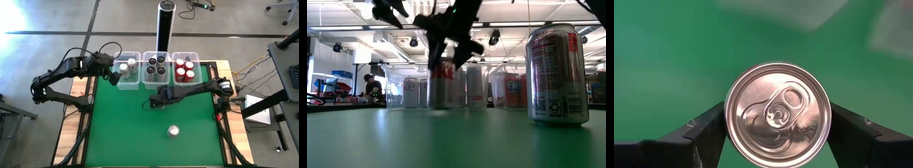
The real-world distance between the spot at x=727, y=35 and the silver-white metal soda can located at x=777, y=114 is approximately 165 mm.
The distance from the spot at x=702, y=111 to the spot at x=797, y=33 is 165 mm.
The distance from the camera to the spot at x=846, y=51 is 199 mm.
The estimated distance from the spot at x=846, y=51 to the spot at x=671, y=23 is 244 mm.
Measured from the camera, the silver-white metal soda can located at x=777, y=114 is 75 mm away.
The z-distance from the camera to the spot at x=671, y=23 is 211 mm.
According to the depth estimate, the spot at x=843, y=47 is 200 mm from the camera.
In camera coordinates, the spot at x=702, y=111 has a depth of 202 mm.
